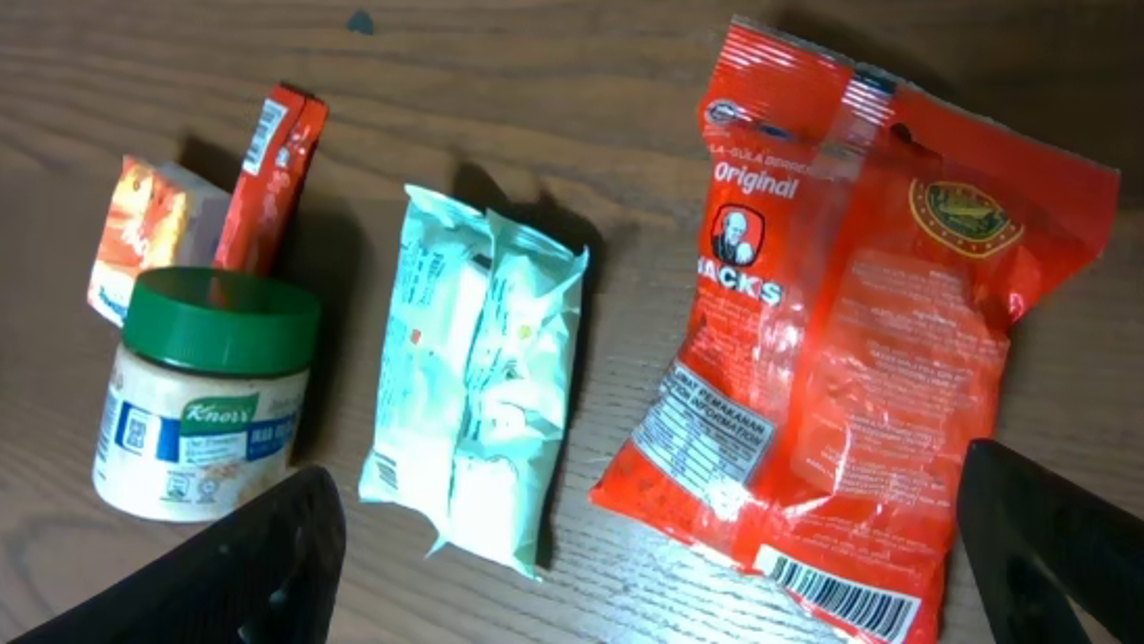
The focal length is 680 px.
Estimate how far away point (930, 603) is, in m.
0.18
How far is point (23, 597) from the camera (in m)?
0.38
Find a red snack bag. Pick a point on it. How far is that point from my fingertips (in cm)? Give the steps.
Where the fingertips would meet: pixel (631, 513), depth ~ 9.5 cm
Red snack bag: pixel (869, 353), depth ~ 16.8 cm
Forward = object depth - fingertip depth = 16.8 - 9.5 = 7.3 cm
Right of the fingertips ~ 5.9 cm
Down from the fingertips ~ -1.3 cm
Straight-line distance = sqrt(forward**2 + right**2 + down**2) = sqrt(7.3**2 + 5.9**2 + (-1.3)**2) = 9.5 cm
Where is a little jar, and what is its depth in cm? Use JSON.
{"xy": [203, 405], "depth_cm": 24.0}
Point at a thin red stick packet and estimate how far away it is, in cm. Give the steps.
Position in the image: (276, 165)
Opposite edges: (239, 172), (298, 192)
Span in the image = sqrt((298 - 239)**2 + (192 - 172)**2) = 62 px
Real span ~ 2.8 cm
Depth = focal length * real span / span in the image = 680 * 2.8 / 62 = 30.7 cm
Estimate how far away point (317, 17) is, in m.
0.30
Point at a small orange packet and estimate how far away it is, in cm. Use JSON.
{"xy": [151, 228], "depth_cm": 29.6}
